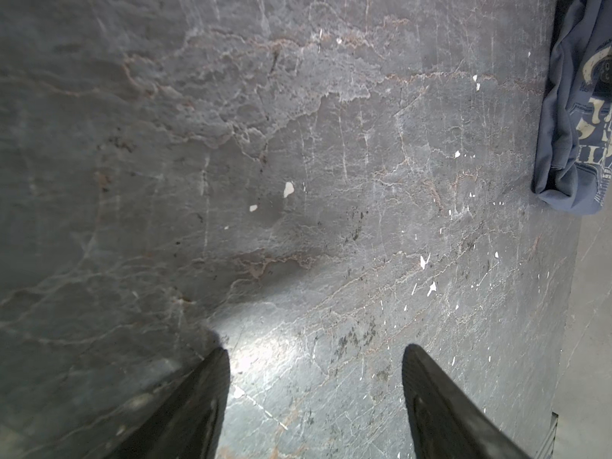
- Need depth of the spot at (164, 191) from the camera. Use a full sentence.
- Measured from the camera, the spot at (164, 191) is 81 millimeters away.
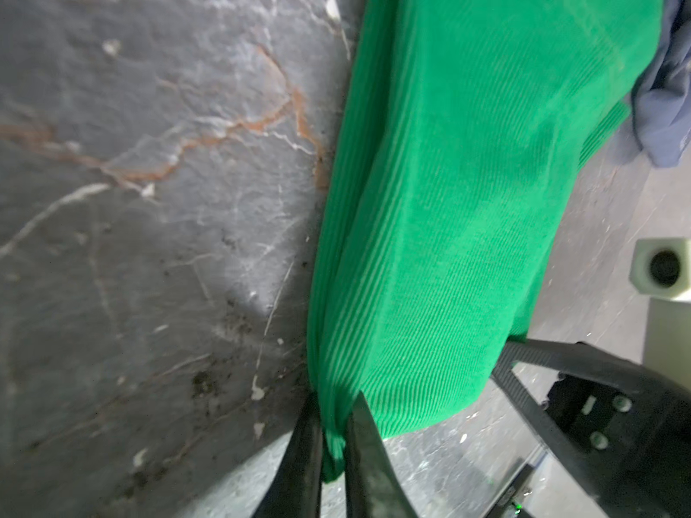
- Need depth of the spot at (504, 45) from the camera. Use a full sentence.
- Measured from the camera, the spot at (504, 45) is 84 millimeters away.
